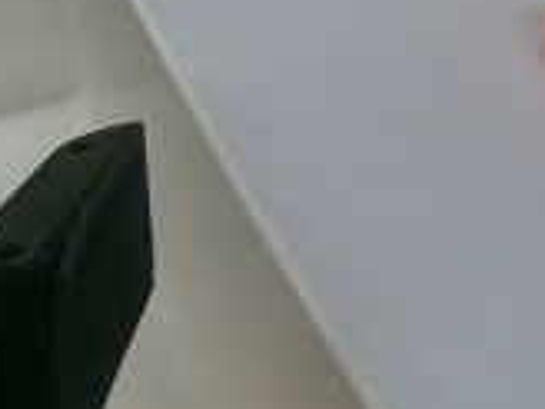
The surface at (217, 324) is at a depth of 20.8 cm.
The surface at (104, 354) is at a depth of 8.6 cm.
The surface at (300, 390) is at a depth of 16.0 cm.
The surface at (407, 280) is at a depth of 25.5 cm.
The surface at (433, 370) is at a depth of 23.6 cm.
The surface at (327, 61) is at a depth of 31.9 cm.
